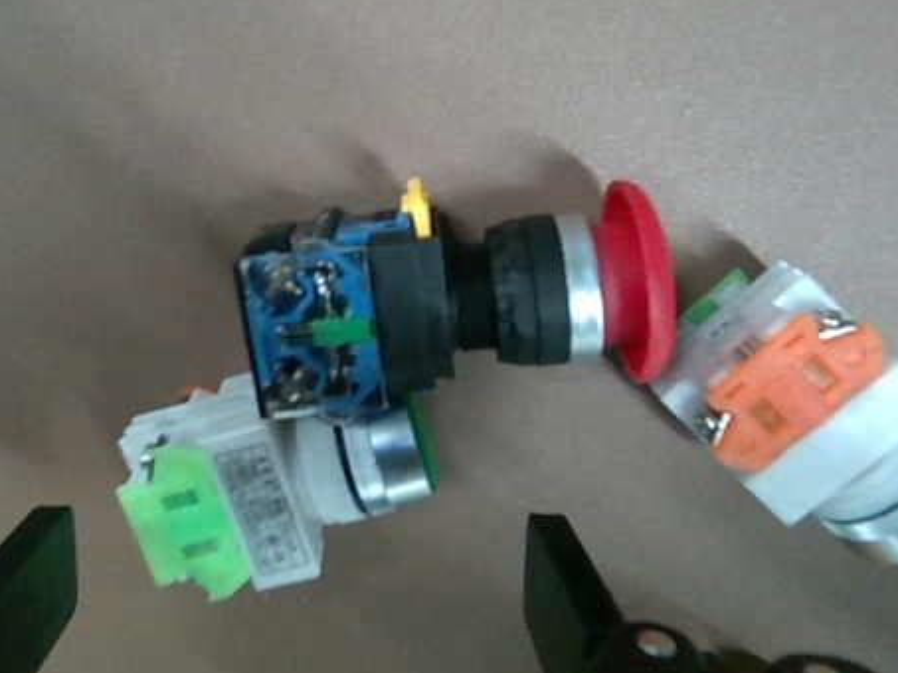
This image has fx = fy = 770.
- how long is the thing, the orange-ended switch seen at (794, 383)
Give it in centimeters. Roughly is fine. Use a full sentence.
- The estimate for the length of the orange-ended switch seen at (794, 383) is 3 centimeters.
